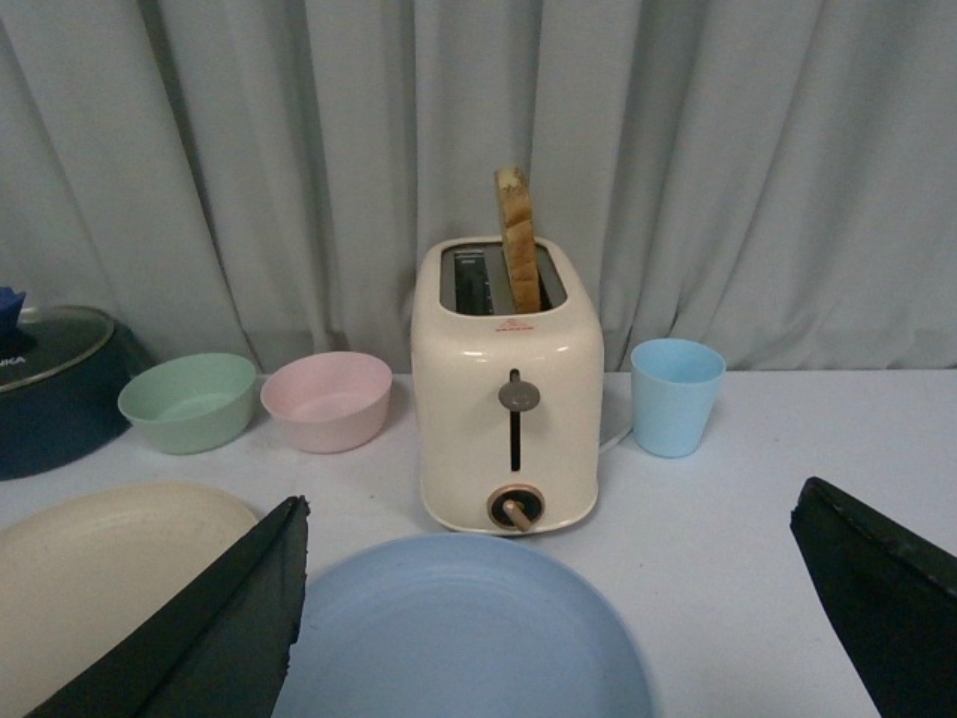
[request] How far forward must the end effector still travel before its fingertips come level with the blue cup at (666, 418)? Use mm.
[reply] 330 millimetres.
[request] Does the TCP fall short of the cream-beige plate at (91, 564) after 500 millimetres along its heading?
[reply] No.
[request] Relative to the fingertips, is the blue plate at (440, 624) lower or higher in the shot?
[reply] Lower.
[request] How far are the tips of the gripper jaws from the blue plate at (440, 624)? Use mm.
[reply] 304 millimetres.
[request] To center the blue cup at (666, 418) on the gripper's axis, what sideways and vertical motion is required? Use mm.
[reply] Right 146 millimetres and down 214 millimetres.
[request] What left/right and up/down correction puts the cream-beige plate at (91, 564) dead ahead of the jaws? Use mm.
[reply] Left 283 millimetres and down 262 millimetres.
